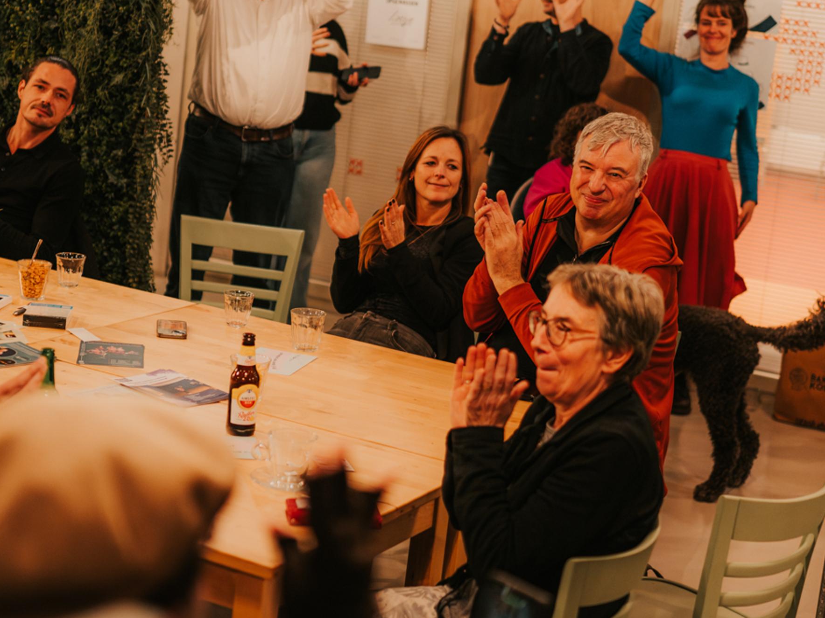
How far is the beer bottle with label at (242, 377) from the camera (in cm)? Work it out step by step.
Edges: (249, 331), (240, 436)
True size ≈ 23.3 cm
Apparent size = sqrt((249 - 240)^2 + (436 - 331)^2) = 105 px
Focal length ≈ 1290 px
Distance from the camera = focal length * true size / apparent size = 1290 * 23.3 / 105 = 286.3 cm
